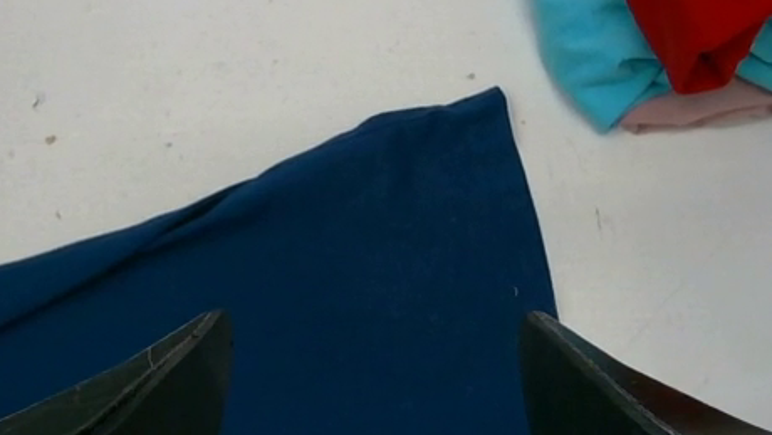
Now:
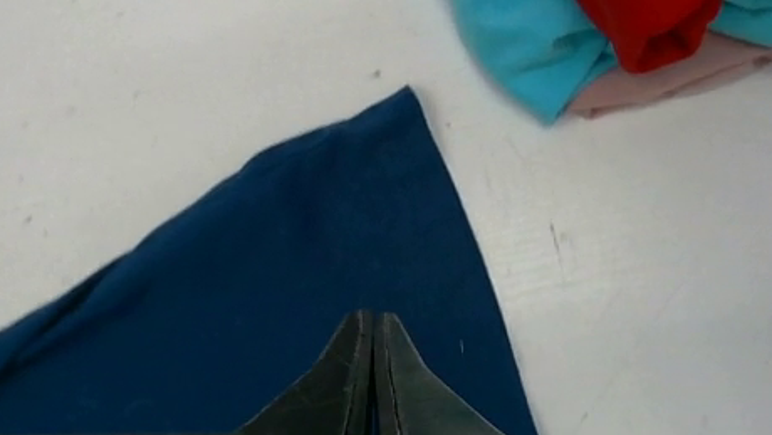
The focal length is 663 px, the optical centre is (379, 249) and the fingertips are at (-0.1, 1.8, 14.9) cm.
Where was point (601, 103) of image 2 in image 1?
[648, 120]
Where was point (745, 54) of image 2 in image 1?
[762, 99]
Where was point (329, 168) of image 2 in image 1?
[426, 139]
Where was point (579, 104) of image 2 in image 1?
[630, 119]
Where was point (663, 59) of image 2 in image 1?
[702, 86]
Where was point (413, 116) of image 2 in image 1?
[499, 109]
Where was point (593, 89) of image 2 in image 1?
[642, 109]
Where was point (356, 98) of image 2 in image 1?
[453, 91]
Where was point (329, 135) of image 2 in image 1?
[430, 113]
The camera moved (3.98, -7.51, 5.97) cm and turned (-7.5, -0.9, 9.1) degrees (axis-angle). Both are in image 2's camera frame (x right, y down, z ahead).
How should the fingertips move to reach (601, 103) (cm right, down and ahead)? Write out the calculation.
Match in image 1: (648, 120)
Lens distortion: small
Without the rotation = (648, 120) rotated by (7.5, 0.9, -9.1) degrees = (639, -18)
Parallax in y = -18 - 103 = -121 px
Pixels from centre = -18 - 249 = -267 px
Depth = (focal length · move down - pixels from centre · move ahead) / parallax = (663 · (-7.51) - (-267) · 5.97) / (-121) = (-4979.13 - (-1593.99)) / (-121) = -3385.14 / (-121) = 28.0 cm
Right of the camera = (x - centre x) · depth / focal length = (601 - 379) · 28.0 / 663 = 9.4 cm
Down from the camera = (y - centre y) · depth / focal length = (103 - 249) · 28.0 / 663 = -6.2 cm
From the fingertips = (right, down, depth) - fingertips = (9.4, -6.2, 28.0) - (-0.1, 1.8, 14.9) = (9.5, -8.0, 13.1) cm
Between the fingers? no
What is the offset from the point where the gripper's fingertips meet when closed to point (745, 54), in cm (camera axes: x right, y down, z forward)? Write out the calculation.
Match in image 1: (762, 99)
Lens distortion: small
Without the rotation = (762, 99) rotated by (7.5, 0.9, -9.1) degrees = (757, -61)
Parallax in y = -61 - 54 = -115 px
Pixels from centre = -61 - 249 = -310 px
Depth = (focal length · move down - pixels from centre · move ahead) / parallax = (663 · (-7.51) - (-310) · 5.97) / (-115) = (-4979.13 - (-1850.7)) / (-115) = -3128.43 / (-115) = 27.2 cm
Right of the camera ≈ 15.2 cm
Down from the camera ≈ -8.1 cm
From the fingertips = (right, down, depth) - fingertips = (15.2, -8.1, 27.2) - (-0.1, 1.8, 14.9) = (15.3, -9.9, 12.3) cm
Between the fingers? no
